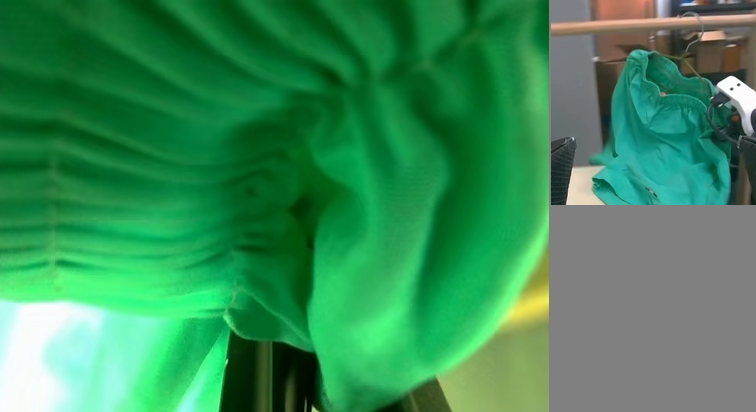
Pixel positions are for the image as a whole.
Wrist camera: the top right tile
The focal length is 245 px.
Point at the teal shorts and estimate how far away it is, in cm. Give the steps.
Pixel: (667, 153)
Endpoints: (607, 140), (731, 182)
Size in the image = sqrt((731 - 607)^2 + (182 - 140)^2) = 131 px
Physical size ≈ 27.5 cm
Depth = focal length * physical size / size in the image = 245 * 27.5 / 131 = 51.4 cm
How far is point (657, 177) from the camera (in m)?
0.48
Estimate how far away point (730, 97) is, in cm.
38.3
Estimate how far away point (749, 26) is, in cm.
51.5
